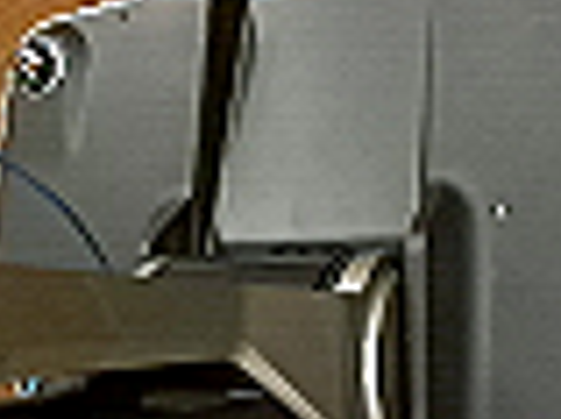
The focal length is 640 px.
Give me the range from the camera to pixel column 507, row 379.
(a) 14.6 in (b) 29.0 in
(a)
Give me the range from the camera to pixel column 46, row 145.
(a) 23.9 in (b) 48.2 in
(a)
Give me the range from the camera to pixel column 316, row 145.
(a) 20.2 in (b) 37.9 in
(a)
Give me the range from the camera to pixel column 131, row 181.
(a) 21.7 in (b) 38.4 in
(a)
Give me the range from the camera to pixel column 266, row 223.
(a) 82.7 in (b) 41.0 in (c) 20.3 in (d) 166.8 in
(c)
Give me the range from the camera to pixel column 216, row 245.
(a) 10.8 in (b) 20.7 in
(b)
